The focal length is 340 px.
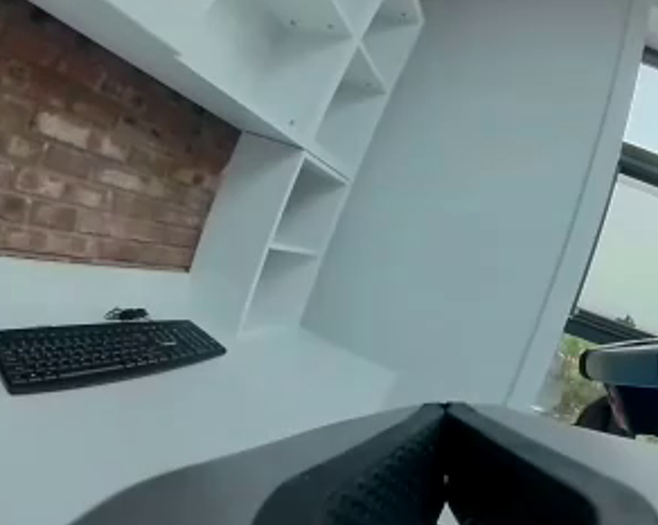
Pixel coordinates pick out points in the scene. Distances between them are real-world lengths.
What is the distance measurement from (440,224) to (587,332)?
2.720 feet

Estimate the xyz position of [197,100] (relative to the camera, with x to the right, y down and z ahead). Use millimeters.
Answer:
(-314, -356, 750)

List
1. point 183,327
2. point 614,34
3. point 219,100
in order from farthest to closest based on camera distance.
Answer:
1. point 614,34
2. point 183,327
3. point 219,100

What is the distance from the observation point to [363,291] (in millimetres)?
1313

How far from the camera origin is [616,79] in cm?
91.3

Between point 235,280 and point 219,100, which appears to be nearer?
point 219,100

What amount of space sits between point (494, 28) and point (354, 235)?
3.572ft

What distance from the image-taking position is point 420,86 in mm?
1274

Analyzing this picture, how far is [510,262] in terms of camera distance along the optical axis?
1.082 meters

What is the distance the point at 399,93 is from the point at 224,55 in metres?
0.795

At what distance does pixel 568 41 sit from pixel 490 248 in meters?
0.976

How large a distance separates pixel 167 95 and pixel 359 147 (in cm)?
55.4

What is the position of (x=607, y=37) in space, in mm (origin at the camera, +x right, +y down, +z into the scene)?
(1098, -978, 930)

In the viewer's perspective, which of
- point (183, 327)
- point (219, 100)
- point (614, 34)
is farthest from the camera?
point (614, 34)

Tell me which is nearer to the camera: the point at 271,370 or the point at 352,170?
the point at 271,370

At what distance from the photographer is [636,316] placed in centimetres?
111.2

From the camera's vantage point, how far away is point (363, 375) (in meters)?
0.925

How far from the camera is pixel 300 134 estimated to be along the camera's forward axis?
80.1 centimetres

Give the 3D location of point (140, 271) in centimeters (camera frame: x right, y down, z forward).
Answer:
(-45.9, 2.4, 84.0)

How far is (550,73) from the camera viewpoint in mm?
1039

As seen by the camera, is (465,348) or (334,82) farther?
(465,348)

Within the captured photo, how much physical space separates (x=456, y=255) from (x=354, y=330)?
484 mm

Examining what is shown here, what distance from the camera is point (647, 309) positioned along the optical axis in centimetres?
108.7
